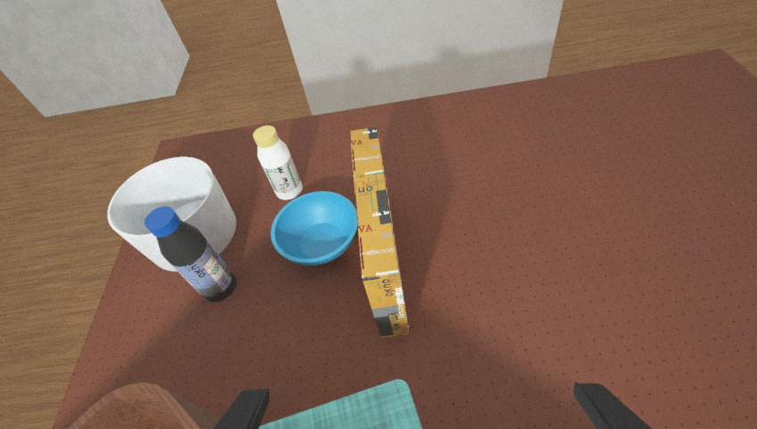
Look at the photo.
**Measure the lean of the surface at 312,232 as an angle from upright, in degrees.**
90 degrees

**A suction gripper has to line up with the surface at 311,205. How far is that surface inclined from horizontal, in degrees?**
61 degrees

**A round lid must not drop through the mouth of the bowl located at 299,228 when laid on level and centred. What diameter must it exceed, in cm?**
10.3 centimeters

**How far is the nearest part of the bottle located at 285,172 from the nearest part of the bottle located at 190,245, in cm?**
13.1 centimeters

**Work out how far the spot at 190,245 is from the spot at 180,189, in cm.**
20.1 centimeters

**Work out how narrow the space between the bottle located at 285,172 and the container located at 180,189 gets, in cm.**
6.1 centimeters

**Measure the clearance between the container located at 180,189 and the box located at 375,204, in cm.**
18.5 centimeters

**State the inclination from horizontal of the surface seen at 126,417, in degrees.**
90 degrees

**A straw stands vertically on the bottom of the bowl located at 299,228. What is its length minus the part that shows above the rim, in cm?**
3.5 centimeters

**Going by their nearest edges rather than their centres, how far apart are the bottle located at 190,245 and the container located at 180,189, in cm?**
1.9 centimeters

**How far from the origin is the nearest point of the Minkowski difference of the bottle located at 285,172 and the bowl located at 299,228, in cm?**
4.0 centimeters

